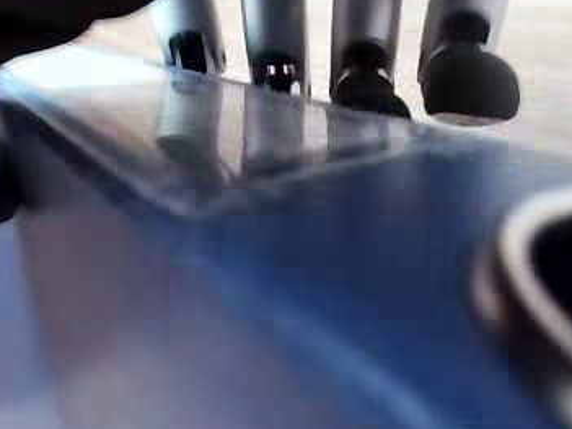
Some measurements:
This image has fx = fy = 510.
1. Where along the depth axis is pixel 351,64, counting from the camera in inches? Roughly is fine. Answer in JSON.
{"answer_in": 6}
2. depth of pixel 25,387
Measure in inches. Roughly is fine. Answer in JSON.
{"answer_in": 4}
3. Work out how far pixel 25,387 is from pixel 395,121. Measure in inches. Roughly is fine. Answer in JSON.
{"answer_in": 4}
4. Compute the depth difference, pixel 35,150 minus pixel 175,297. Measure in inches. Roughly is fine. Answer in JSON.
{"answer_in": 1}
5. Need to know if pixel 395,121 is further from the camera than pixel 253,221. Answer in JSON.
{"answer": true}
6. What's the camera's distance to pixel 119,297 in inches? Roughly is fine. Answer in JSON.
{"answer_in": 3}
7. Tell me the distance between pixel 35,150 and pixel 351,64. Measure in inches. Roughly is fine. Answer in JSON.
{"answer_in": 4}
